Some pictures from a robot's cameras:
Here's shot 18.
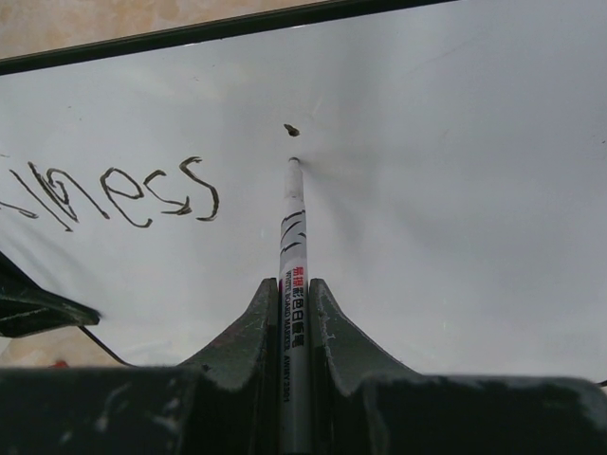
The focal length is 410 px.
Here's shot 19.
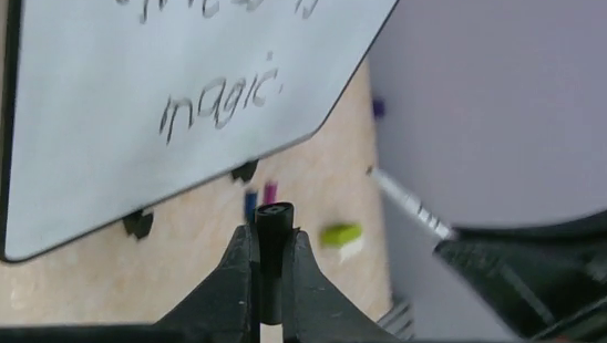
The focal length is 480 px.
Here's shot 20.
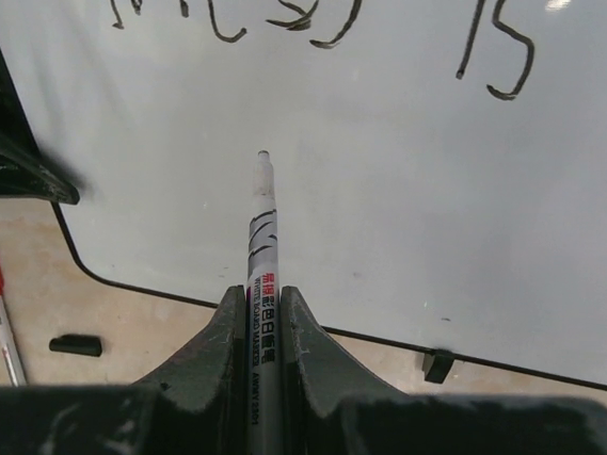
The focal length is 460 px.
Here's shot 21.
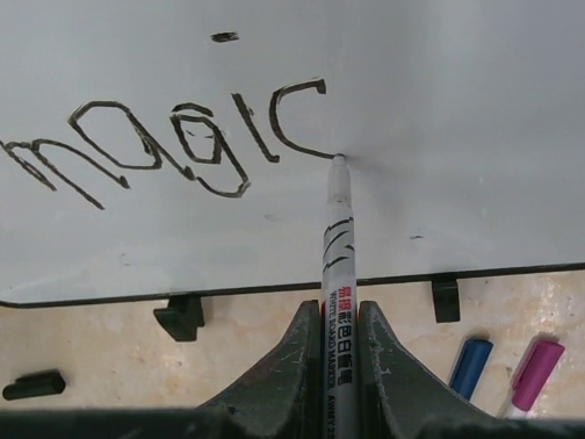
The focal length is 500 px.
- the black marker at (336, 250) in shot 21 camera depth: 148 mm
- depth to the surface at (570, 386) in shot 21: 257 mm
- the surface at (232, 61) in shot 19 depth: 365 mm
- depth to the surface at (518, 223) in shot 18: 195 mm
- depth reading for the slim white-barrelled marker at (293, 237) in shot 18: 154 mm
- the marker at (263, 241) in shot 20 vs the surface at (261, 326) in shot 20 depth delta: 45 mm
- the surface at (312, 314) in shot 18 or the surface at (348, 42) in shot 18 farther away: the surface at (348, 42) in shot 18
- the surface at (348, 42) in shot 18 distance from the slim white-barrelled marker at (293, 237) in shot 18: 73 mm
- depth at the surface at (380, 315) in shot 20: 311 mm
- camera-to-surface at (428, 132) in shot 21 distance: 170 mm
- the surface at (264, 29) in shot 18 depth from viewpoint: 147 mm
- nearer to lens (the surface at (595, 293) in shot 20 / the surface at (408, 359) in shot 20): the surface at (595, 293) in shot 20
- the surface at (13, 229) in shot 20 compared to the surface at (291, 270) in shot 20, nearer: the surface at (291, 270) in shot 20
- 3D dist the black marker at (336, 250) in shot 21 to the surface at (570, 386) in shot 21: 197 mm
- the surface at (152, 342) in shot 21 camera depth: 328 mm
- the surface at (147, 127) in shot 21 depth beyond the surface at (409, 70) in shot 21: 36 mm
